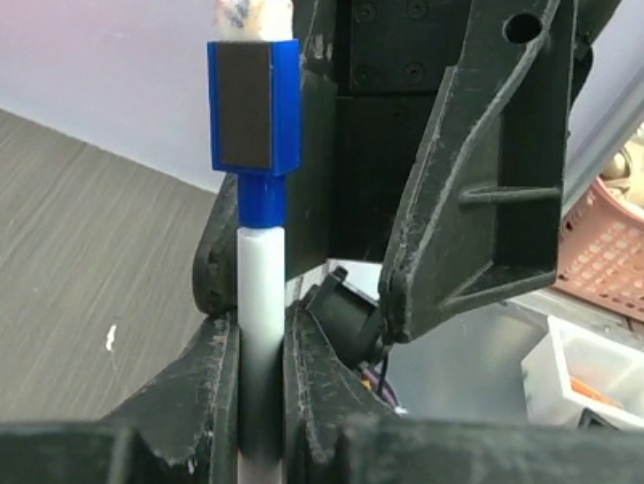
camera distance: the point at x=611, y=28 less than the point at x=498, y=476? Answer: No.
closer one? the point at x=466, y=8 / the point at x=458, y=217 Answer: The point at x=458, y=217.
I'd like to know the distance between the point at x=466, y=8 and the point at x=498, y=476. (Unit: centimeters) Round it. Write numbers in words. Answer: Seventeen centimetres.
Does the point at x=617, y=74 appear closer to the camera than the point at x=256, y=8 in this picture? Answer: No.
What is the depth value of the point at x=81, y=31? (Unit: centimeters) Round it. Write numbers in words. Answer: Seventy-six centimetres.
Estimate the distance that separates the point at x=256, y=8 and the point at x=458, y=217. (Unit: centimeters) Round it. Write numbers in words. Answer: Six centimetres.
